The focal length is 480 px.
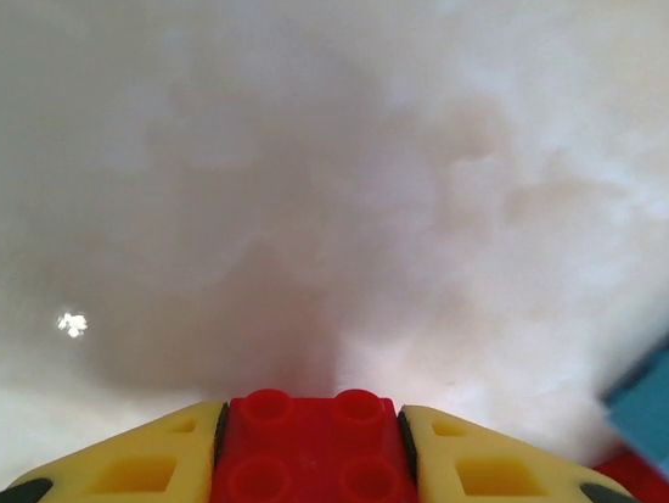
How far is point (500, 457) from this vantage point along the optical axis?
0.229ft

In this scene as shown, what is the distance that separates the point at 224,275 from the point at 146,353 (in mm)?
23

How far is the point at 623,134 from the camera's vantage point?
0.113 meters

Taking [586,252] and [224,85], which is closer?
[224,85]

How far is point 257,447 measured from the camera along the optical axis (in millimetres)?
74

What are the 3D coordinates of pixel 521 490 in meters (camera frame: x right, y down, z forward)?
(0.025, 0.032, 0.064)

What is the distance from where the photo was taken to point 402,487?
0.063 meters

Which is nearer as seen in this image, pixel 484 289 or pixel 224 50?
pixel 224 50

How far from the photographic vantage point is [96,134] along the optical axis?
0.082 m

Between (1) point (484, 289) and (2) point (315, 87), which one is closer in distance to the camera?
(2) point (315, 87)

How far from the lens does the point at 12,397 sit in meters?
0.092

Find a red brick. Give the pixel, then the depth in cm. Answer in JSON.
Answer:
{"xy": [313, 478], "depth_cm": 6.7}

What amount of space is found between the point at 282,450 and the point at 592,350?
10.0 centimetres

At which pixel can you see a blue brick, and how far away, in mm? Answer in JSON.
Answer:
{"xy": [664, 403], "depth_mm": 128}

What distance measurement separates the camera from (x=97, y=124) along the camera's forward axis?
8.1 centimetres

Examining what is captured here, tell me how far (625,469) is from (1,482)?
166mm

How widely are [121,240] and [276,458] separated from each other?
1.95 inches

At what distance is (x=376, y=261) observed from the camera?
105 millimetres

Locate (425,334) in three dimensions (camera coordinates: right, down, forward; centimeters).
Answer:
(2.1, 2.0, 11.5)
